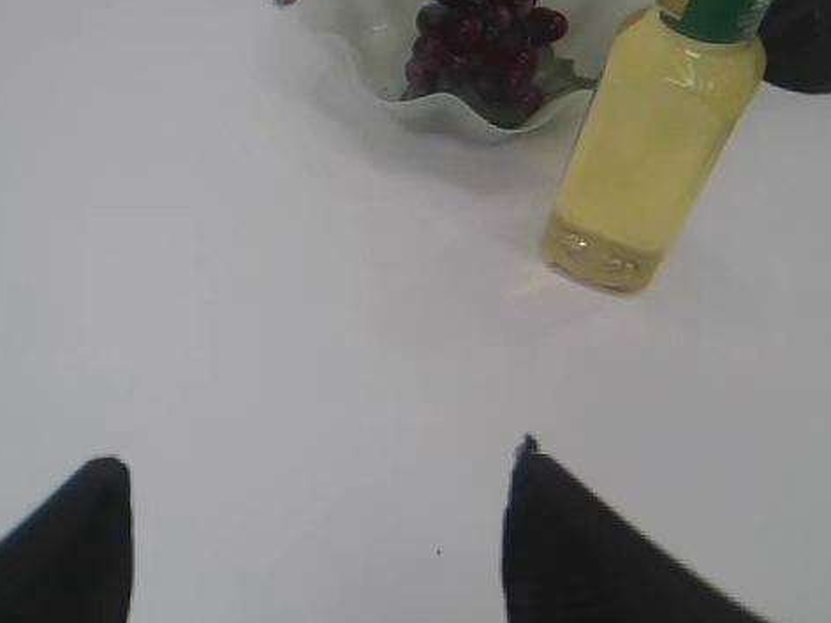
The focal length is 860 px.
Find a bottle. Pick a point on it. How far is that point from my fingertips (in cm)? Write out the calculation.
Where the fingertips would meet: pixel (319, 518), depth ≈ 12.0 cm
Bottle: pixel (683, 73), depth ≈ 35.0 cm
Ahead = object depth − fingertip depth = 35.0 − 12.0 = 23.0 cm
Right of the fingertips ≈ 15.1 cm
Down from the fingertips ≈ -11.9 cm
Total distance = √(ahead² + right² + down²) = √(23.0² + 15.1² + (-11.9)²) = 30.0 cm
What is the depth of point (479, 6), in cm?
46.0
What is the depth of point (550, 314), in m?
0.438
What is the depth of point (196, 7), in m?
0.596
